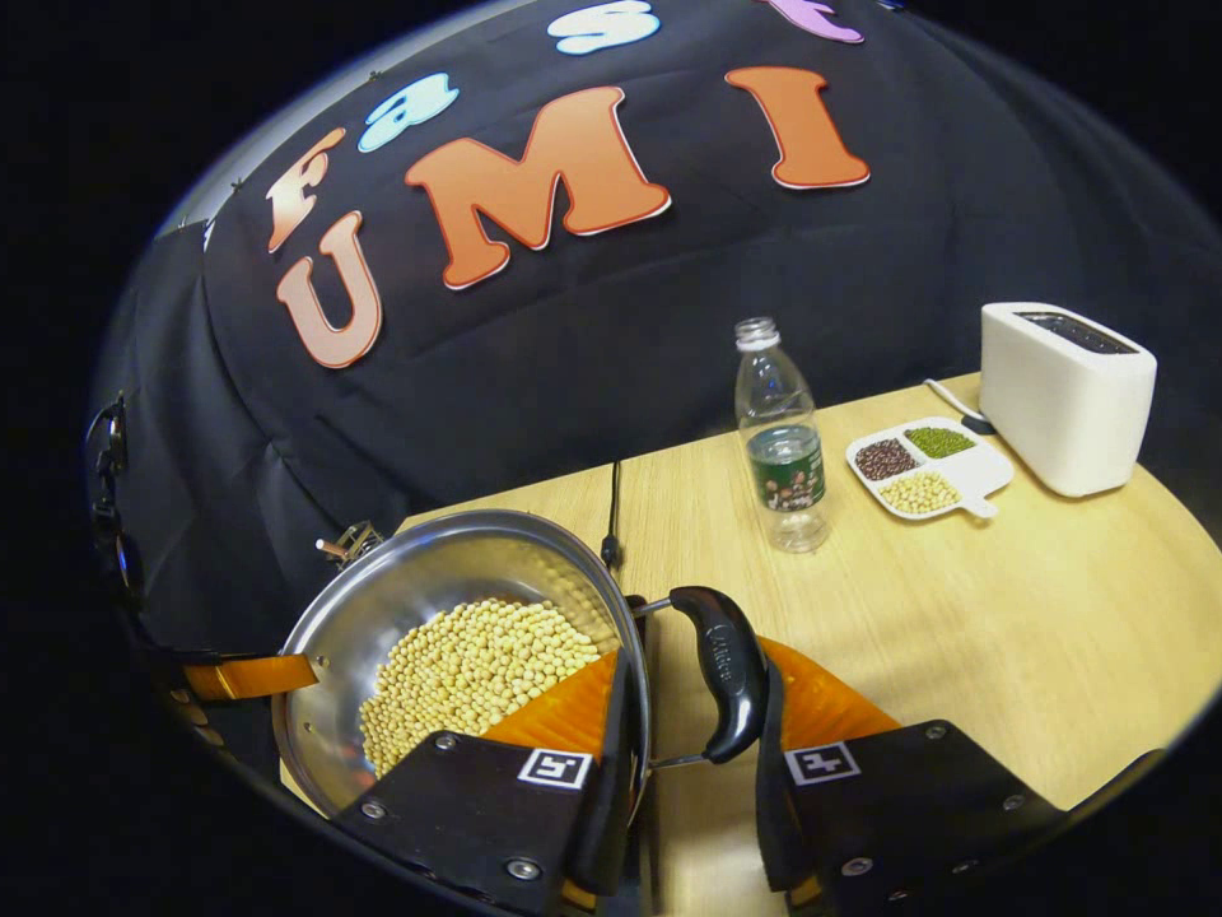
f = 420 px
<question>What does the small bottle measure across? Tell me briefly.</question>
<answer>About 0.057 metres.</answer>
